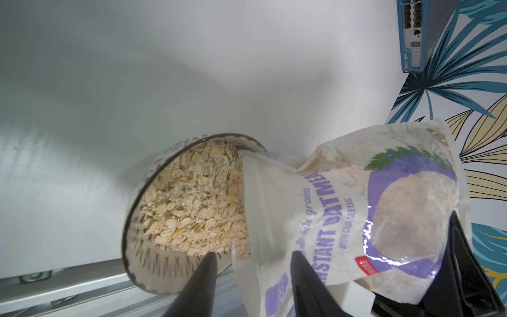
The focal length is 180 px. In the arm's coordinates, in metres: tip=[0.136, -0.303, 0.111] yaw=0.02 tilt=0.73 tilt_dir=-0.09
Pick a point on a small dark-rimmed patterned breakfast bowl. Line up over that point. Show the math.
Small dark-rimmed patterned breakfast bowl: at (159, 269)
Where the gripper would land: (202, 199)
Offset right in the image ≈ -0.040 m
Offset up in the image ≈ -0.034 m
Image right, in the arm's axes = (cos(yaw), sin(yaw)) = (cos(0.02), sin(0.02)) = (1.000, 0.020)
Image up, in the arm's axes = (-sin(yaw), cos(yaw)) = (-0.020, 1.000)
Move = offset right * image right + offset up * image up = -0.040 * (1.000, 0.020) + (-0.034) * (-0.020, 1.000) = (-0.039, -0.035) m
New position = tip + move = (0.136, -0.303) + (-0.039, -0.035) = (0.097, -0.338) m
Distance to move = sqrt((-0.039)^2 + (-0.035)^2) = 0.052 m
Lined up to begin with (within 0.02 m)? 0.052 >= 0.02, so no
